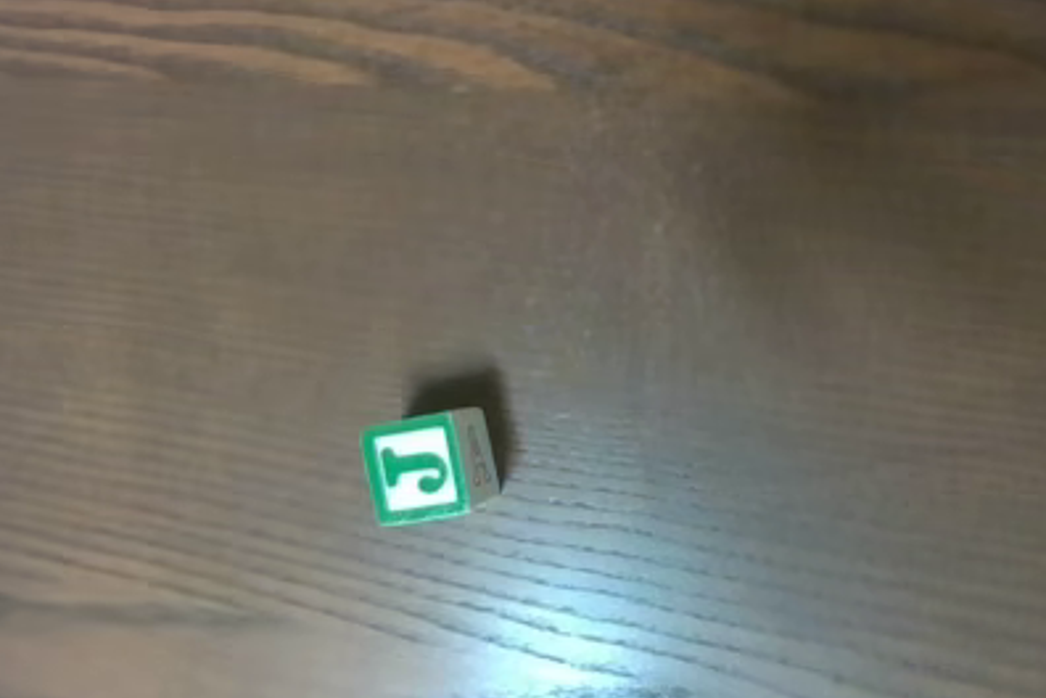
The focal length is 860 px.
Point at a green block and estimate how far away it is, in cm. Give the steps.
Position in the image: (431, 477)
Edges: (371, 480), (493, 455)
Size in pixels = sqrt((493 - 371)^2 + (480 - 455)^2) = 125 px
Real size ≈ 3.8 cm
Distance = focal length * real size / size in pixels = 860 * 3.8 / 125 = 26.1 cm
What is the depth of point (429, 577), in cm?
28.6
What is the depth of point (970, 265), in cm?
24.3
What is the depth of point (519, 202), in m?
0.266
